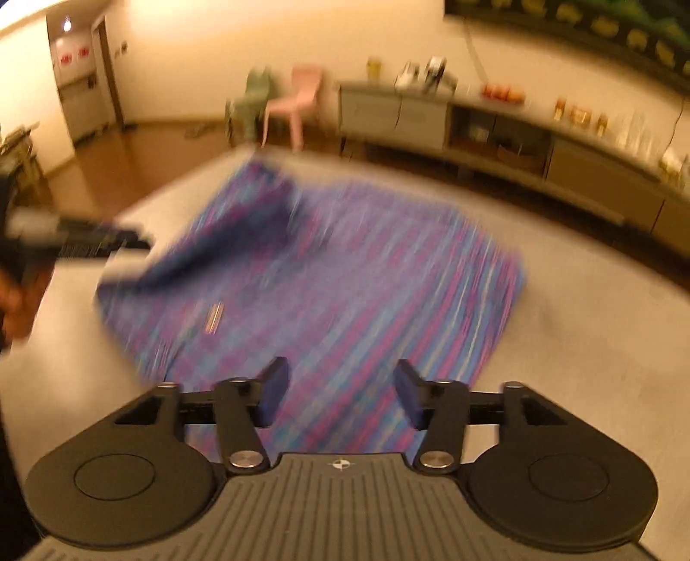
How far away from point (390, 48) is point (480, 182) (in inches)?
36.02

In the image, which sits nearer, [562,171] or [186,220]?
[186,220]

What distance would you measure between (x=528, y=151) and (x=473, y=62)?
21.07 inches

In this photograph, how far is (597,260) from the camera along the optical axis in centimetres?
37.1

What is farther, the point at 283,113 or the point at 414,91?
the point at 283,113

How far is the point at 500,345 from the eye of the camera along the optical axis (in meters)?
0.292

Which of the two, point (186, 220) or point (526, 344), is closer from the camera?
point (526, 344)

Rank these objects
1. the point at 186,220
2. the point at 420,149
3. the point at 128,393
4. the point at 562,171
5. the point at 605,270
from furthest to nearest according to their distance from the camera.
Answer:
the point at 420,149 > the point at 562,171 > the point at 186,220 > the point at 605,270 > the point at 128,393

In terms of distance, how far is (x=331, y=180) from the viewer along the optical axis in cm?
54.7

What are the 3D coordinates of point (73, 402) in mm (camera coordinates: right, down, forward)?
(-290, 124, 246)

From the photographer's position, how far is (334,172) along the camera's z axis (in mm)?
569

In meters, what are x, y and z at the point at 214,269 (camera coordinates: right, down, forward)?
(-0.145, -0.022, 0.354)

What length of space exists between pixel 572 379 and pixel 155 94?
4.212 meters

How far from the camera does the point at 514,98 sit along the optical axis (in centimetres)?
114.3

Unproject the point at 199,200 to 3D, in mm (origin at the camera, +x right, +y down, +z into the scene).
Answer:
(-253, -158, 528)

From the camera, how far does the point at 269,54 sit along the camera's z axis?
6.080ft

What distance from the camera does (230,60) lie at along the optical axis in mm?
2052

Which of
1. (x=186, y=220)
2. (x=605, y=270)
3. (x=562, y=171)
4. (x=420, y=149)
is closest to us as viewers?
(x=605, y=270)

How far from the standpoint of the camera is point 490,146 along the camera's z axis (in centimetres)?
130.3

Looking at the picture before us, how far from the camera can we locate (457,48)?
1.229 meters

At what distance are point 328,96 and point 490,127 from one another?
1096 millimetres

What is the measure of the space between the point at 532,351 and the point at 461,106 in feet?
4.474

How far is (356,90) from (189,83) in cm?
211.7
